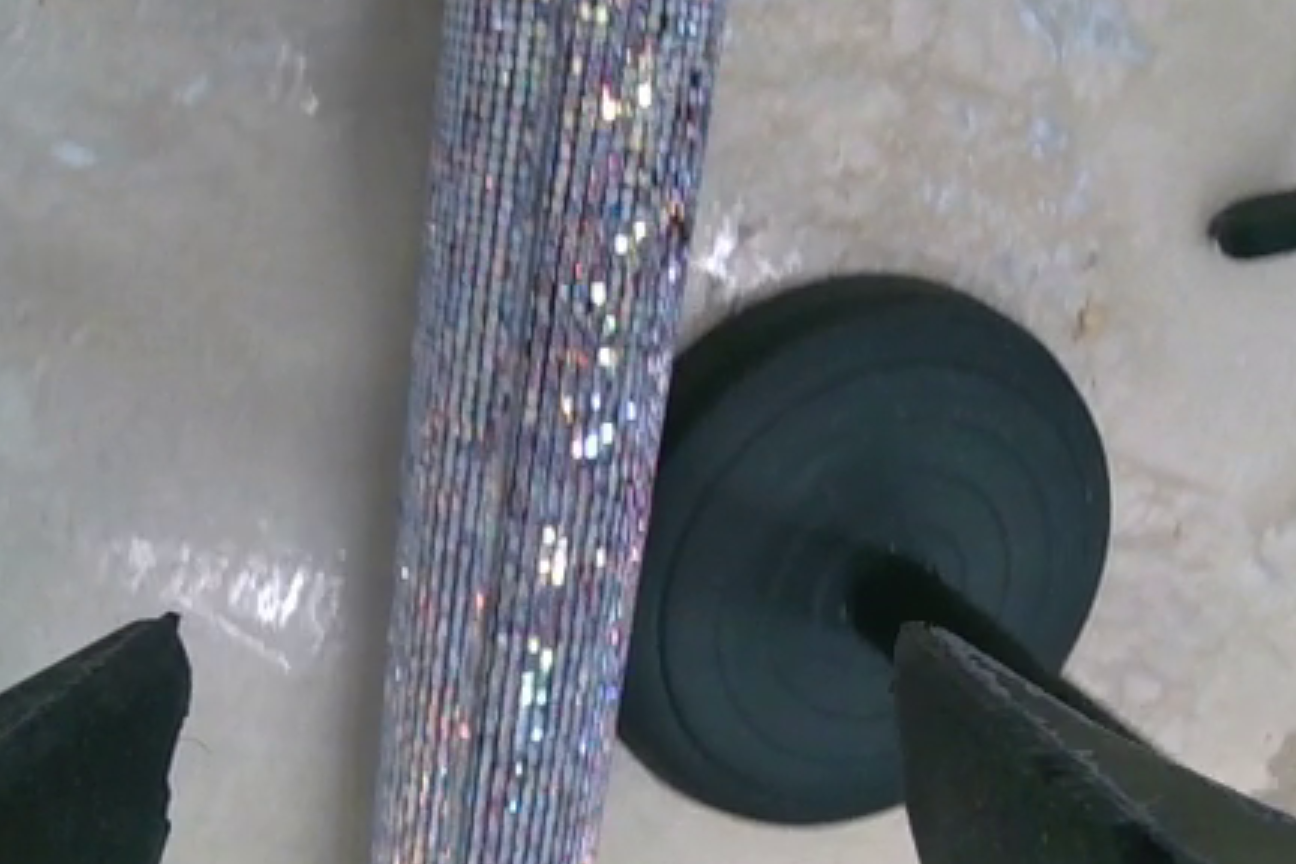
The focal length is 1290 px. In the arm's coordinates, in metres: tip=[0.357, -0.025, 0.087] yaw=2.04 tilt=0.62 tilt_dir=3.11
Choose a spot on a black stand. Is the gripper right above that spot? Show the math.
Black stand: pixel (877, 547)
Where the gripper would land: (458, 531)
Gap right in the picture ≈ 0.080 m
Gap up in the picture ≈ -0.019 m
Picture right, in the arm's axes = (cos(yaw), sin(yaw)) = (cos(2.04), sin(2.04)) = (-0.452, 0.892)
Picture up, in the arm's axes = (-sin(yaw), cos(yaw)) = (-0.892, -0.452)
Move = gap right · picture right + gap up · picture up = 0.080 · (-0.452, 0.892) + (-0.019) · (-0.892, -0.452) = (-0.019, 0.080) m
New position = tip + move = (0.357, -0.025) + (-0.019, 0.080) = (0.338, 0.055) m
Length of the move = √((-0.019)² + 0.080²) = 0.082 m
Lined up (within 0.02 m)? 0.082 ≥ 0.02, so no
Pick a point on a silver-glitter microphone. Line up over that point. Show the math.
Silver-glitter microphone: pixel (565, 430)
Where the gripper would land: (458, 531)
Gap right in the picture ≈ 0.014 m
Gap up in the picture ≈ 0.016 m
Picture right, in the arm's axes = (cos(yaw), sin(yaw)) = (cos(2.04), sin(2.04)) = (-0.452, 0.892)
Picture up, in the arm's axes = (-sin(yaw), cos(yaw)) = (-0.892, -0.452)
Move = gap right · picture right + gap up · picture up = 0.014 · (-0.452, 0.892) + 0.016 · (-0.892, -0.452) = (-0.021, 0.005) m
New position = tip + move = (0.357, -0.025) + (-0.021, 0.005) = (0.336, -0.020) m
Length of the move = √((-0.021)² + 0.005²) = 0.022 m
Lined up already (within 0.02 m)? 0.022 ≥ 0.02, so no
